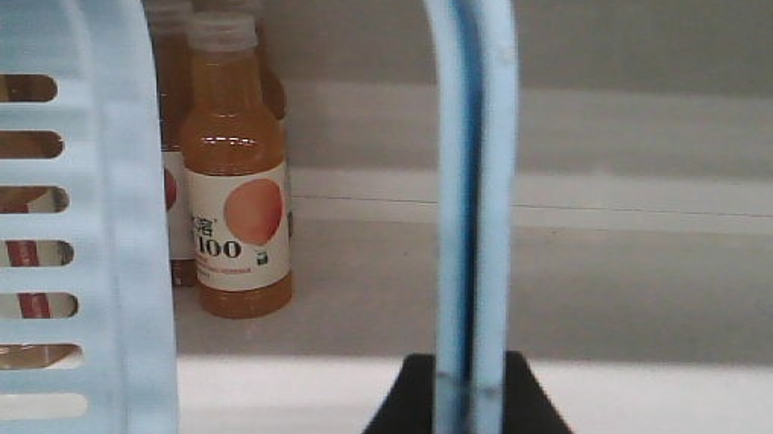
- object length the orange juice bottle near x=236, y=175: 206mm.
- width (the orange juice bottle near x=236, y=175): 63mm.
- camera depth of the basket near x=91, y=279: 248mm.
- sensor-to-orange juice bottle near x=236, y=175 distance: 492mm.
